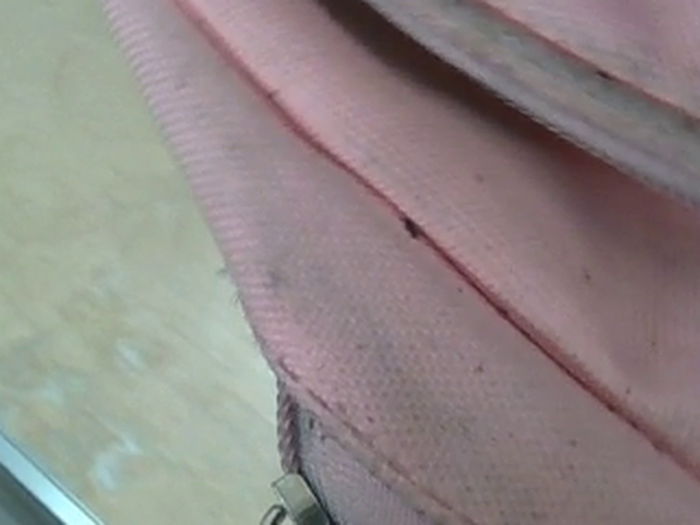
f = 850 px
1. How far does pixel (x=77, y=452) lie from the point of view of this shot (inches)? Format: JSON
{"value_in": 8.3}
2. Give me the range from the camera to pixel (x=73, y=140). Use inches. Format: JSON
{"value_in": 8.1}
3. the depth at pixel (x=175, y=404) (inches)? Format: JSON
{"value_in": 7.7}
